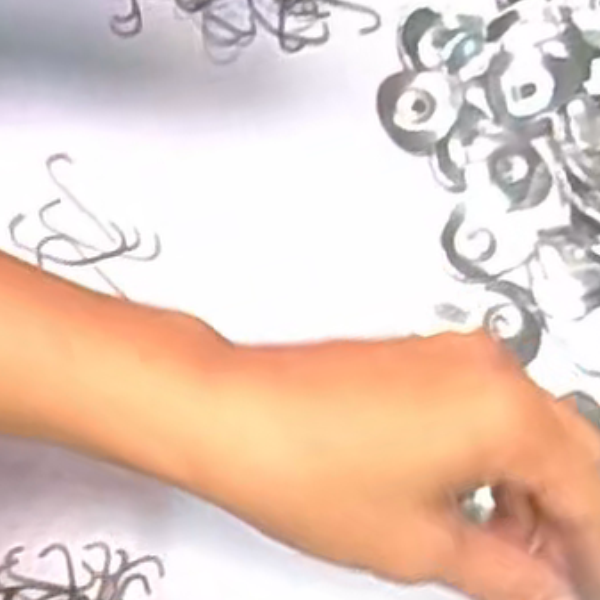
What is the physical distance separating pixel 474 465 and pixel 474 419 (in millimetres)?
12

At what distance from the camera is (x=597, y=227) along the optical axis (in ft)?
1.671

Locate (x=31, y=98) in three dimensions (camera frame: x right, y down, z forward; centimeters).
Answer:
(-11.2, -8.4, 50.3)

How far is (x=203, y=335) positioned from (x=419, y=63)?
251 mm

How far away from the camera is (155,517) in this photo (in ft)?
1.498

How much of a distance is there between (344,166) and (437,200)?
0.133ft

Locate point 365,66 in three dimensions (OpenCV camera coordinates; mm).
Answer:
(27, -99, 533)

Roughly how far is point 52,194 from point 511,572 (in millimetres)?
256

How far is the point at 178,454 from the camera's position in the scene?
0.301 metres

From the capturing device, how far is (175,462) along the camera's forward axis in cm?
30.1

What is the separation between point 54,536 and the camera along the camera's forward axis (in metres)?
0.447

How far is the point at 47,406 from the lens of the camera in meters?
0.297

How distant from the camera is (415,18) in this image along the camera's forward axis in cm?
53.9

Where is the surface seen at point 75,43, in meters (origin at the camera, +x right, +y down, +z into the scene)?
(-0.095, -0.109, 0.515)

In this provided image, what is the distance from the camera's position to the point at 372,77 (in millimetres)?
531

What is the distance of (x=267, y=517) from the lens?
30.5cm

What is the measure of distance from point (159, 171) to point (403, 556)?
0.789 feet
